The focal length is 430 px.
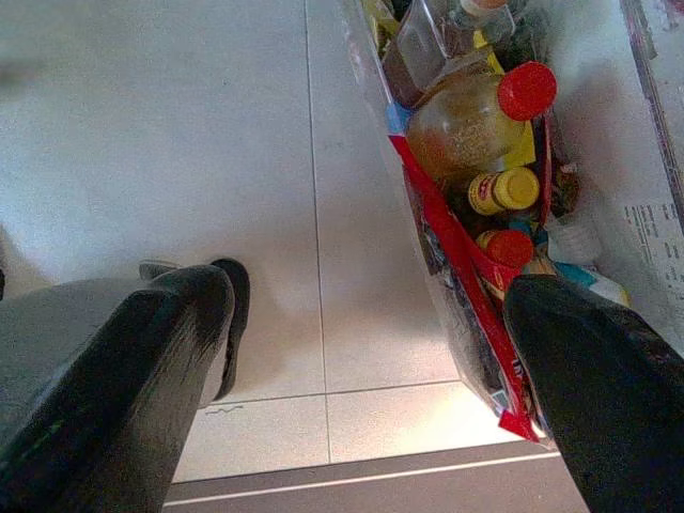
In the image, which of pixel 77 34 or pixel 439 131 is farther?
pixel 77 34

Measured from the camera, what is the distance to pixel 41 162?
0.605 metres

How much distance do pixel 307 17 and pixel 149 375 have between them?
2.216ft

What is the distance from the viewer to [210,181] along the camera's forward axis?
630mm

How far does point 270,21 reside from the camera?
627 mm

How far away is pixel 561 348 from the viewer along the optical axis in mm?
80

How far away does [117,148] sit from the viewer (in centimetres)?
61.3

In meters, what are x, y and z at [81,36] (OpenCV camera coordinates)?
(-0.357, -0.294, 0.595)

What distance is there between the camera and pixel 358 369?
0.677m

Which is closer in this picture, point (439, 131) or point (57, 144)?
point (439, 131)

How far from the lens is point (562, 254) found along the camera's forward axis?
1.187 feet

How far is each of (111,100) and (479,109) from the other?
529 mm

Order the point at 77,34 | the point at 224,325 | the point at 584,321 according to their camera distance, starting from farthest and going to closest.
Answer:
the point at 77,34
the point at 224,325
the point at 584,321

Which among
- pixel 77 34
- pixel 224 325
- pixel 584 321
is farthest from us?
pixel 77 34

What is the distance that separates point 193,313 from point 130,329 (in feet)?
0.040

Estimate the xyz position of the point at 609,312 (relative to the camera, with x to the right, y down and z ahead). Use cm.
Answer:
(4.5, 1.0, 7.3)

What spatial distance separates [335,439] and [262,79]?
1.842ft

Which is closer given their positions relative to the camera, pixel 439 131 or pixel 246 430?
pixel 439 131

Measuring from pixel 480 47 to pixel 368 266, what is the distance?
1.293ft

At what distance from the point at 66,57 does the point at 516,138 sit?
60.7cm

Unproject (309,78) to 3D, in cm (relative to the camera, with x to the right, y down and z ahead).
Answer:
(-4.8, -25.4, 64.0)

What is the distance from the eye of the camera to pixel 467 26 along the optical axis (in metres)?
0.298

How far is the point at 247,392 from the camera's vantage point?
663 mm
